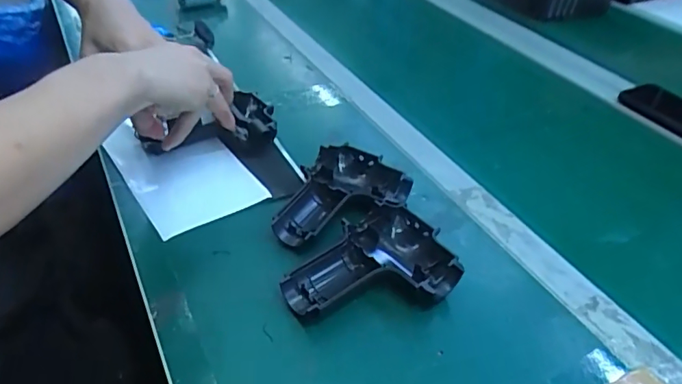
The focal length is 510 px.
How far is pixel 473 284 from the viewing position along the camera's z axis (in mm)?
430

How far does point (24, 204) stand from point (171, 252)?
16.0 cm

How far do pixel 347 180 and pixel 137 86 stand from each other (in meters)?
0.225

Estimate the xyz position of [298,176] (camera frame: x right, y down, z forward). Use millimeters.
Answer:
(-43, -16, 516)

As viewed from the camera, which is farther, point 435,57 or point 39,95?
point 435,57

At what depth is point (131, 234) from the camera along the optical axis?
452 millimetres

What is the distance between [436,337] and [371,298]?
57mm

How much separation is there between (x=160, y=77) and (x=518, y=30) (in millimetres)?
962

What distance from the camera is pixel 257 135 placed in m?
0.539

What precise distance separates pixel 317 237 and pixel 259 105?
0.708ft

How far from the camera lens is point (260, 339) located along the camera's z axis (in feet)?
1.219

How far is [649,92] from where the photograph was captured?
70.9 cm

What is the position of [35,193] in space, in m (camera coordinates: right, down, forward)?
(-0.175, 0.001, 0.293)

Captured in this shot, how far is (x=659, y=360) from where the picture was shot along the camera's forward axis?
1.254 feet

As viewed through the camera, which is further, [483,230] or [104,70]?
[483,230]

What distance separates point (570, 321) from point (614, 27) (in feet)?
2.890

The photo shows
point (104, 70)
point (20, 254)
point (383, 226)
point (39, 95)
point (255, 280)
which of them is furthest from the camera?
point (20, 254)

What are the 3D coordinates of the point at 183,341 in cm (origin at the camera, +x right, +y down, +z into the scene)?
(-11.2, 10.6, 36.5)

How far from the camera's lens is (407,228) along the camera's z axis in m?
0.458

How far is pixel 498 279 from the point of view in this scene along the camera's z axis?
44.0 cm

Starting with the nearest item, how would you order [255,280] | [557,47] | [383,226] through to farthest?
1. [255,280]
2. [383,226]
3. [557,47]

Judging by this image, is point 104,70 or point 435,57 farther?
point 435,57

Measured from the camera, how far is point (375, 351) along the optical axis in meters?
0.366
